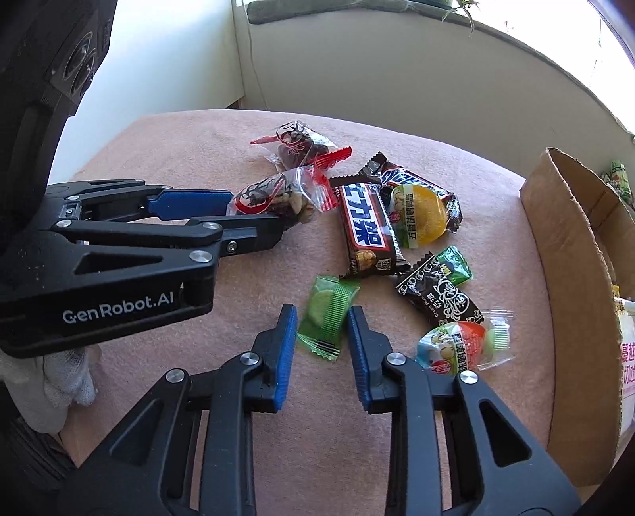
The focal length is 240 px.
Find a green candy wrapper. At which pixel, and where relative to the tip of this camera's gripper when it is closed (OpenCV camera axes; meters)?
(328,312), offset (0.003, -0.006, -0.011)

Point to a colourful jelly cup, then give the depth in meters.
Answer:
(460,347), 0.092 meters

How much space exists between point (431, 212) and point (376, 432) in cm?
12.2

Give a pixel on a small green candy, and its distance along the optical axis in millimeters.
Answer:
[457,264], 127 millimeters

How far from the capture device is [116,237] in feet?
0.198

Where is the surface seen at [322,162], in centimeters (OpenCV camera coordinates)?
(0.3, -6.3, 16.9)

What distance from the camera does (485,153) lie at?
0.517 m

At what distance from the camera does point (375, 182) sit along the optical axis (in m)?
0.161

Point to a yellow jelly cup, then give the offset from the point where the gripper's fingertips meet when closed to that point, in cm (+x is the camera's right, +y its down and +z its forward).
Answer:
[421, 216], offset (6.0, -5.6, 0.6)

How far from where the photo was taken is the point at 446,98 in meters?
0.454

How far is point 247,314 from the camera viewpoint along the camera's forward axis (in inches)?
4.87

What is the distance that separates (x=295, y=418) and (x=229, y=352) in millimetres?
47

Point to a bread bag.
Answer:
[629, 357]

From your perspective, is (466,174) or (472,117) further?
(472,117)

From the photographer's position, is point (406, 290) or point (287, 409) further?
point (406, 290)

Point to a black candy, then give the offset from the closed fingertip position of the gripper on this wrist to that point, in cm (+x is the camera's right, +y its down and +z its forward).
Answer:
(443, 296), offset (6.2, -1.3, -1.8)

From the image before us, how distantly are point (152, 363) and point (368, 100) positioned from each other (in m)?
0.666

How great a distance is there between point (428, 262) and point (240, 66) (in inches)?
29.97

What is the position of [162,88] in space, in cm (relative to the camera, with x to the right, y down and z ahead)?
(-34.5, -35.7, 36.9)

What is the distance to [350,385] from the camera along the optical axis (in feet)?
0.333

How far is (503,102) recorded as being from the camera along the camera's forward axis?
0.386 metres

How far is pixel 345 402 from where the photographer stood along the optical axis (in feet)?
0.316

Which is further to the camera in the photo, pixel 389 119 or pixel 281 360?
pixel 389 119
